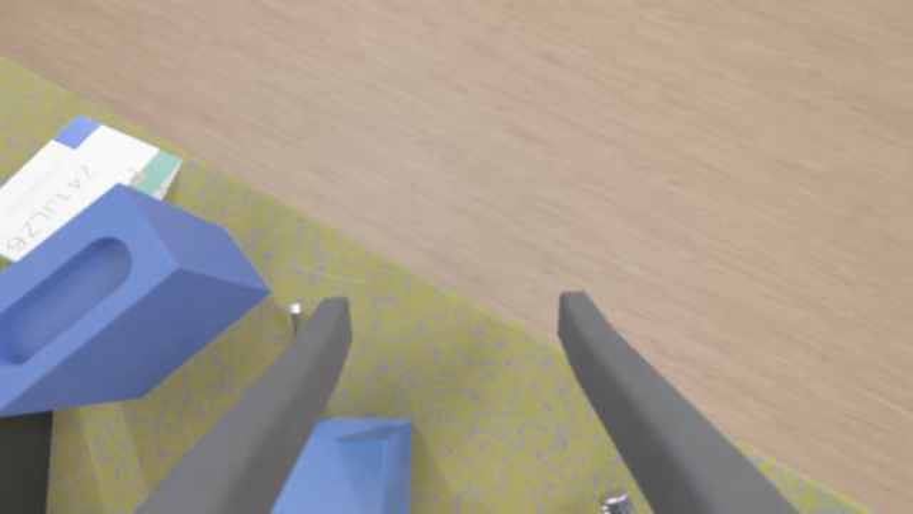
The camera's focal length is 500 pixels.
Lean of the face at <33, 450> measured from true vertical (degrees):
0
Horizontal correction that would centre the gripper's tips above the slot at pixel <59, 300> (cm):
10.3
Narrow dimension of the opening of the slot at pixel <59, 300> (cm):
1.6
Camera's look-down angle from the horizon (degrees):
78
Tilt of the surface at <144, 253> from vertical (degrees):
90
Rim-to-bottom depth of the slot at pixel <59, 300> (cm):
0.5
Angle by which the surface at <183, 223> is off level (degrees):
90
